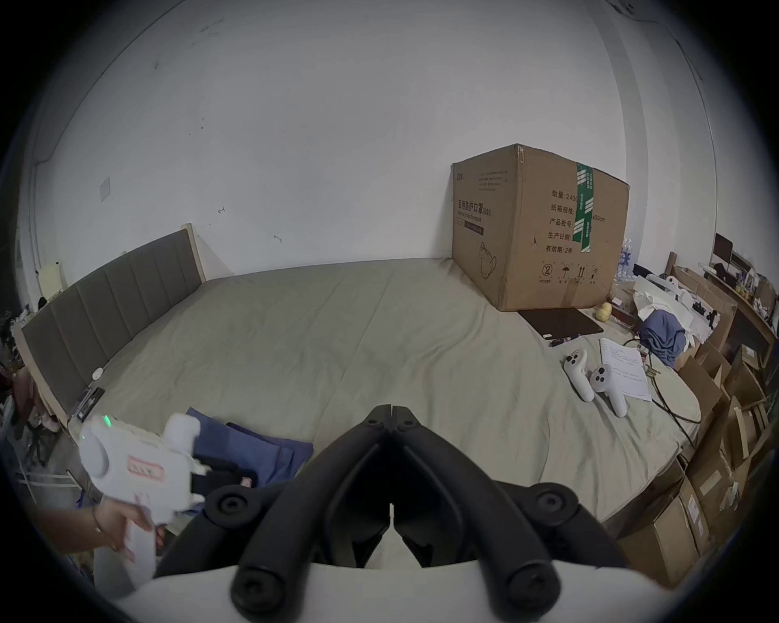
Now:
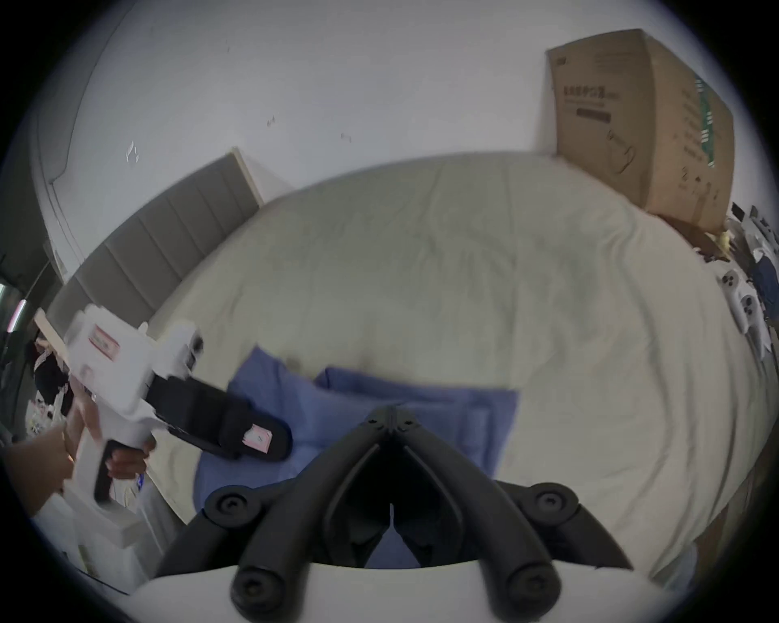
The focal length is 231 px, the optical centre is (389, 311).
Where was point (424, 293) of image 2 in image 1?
[286, 390]
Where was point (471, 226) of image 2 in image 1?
[331, 344]
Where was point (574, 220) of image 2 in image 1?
[411, 334]
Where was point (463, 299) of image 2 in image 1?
[304, 395]
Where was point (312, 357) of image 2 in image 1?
[224, 419]
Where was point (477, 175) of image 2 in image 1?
[362, 291]
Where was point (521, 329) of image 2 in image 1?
[328, 415]
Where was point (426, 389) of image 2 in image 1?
[273, 440]
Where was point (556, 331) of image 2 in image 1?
[349, 417]
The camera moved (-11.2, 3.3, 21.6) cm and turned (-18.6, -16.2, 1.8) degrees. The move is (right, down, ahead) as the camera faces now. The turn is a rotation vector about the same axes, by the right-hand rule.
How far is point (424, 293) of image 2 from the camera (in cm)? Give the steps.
Match in image 1: (286, 390)
Lens distortion: too large to triangulate
Depth ≈ 25.5 cm
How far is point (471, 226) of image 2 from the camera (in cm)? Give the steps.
Match in image 1: (331, 344)
Lens distortion: too large to triangulate
Depth ≈ 33.1 cm
